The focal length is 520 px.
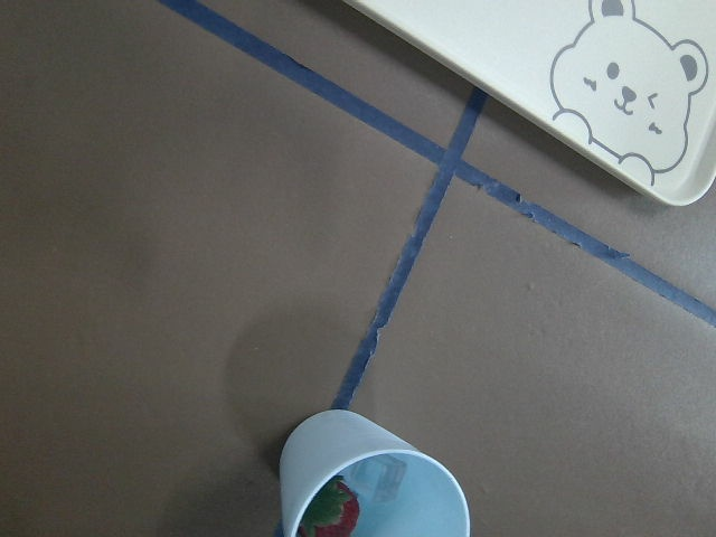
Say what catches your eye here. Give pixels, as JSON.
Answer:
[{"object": "clear ice cube", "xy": [380, 480]}]

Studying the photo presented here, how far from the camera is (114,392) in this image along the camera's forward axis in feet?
0.815

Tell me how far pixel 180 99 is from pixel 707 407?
38.8 cm

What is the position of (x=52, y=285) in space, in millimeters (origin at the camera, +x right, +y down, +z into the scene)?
(-140, 7, 238)

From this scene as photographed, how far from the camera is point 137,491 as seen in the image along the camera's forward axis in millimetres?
254

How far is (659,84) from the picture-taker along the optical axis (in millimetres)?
329

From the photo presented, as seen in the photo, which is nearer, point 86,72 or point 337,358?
point 86,72

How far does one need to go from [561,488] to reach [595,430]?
0.043 metres

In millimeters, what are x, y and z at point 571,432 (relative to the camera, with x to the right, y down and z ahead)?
(134, 101, 327)

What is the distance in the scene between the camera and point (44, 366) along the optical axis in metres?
0.239

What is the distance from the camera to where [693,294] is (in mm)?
349

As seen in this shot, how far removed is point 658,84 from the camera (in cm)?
32.8

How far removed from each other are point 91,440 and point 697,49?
423 mm

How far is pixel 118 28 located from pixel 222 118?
0.195 feet

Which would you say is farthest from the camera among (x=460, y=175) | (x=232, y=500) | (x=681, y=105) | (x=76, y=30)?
(x=681, y=105)

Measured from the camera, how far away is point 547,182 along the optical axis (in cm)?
31.0

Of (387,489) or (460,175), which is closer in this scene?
(387,489)

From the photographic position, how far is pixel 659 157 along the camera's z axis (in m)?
0.332
